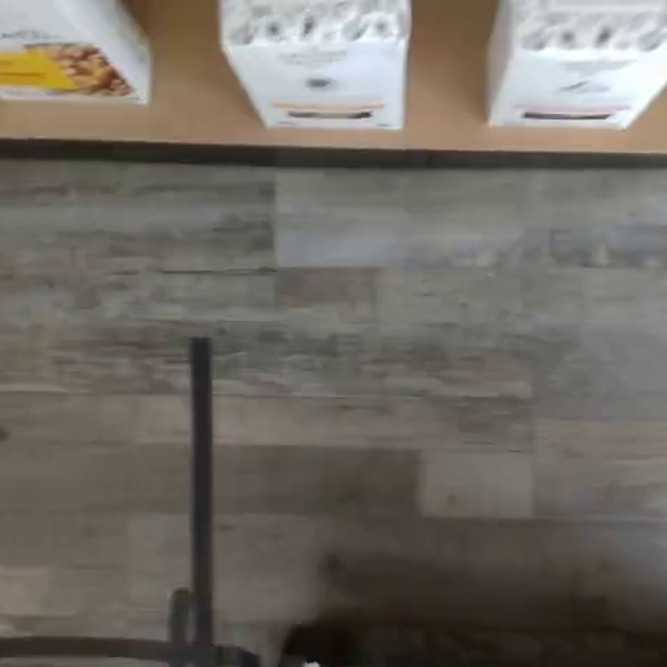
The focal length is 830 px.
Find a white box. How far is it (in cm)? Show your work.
Location: (320, 63)
Endpoints: (231, 64), (405, 64)
Size in the image = 405 - 231 = 174 px
Real size: about 12.2 cm
Depth = focal length * real size / size in the image = 830 * 12.2 / 174 = 58.2 cm
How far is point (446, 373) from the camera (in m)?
0.79
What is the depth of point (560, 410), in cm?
78.7
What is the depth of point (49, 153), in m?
0.82
